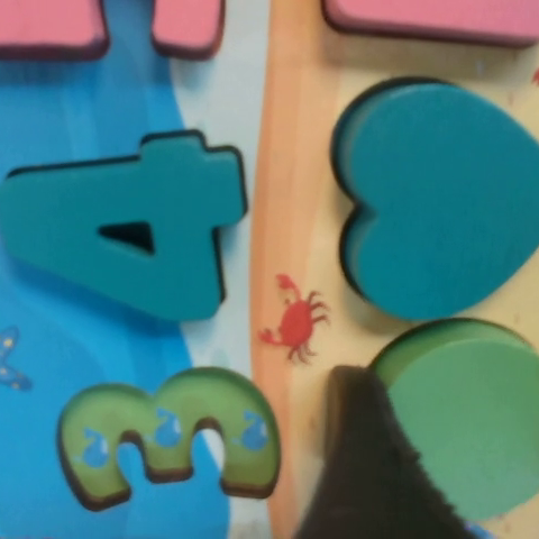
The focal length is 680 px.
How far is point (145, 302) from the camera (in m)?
0.106
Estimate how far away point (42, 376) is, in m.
0.117
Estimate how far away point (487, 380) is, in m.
0.110
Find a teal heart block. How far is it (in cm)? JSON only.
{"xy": [456, 197], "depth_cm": 10.2}
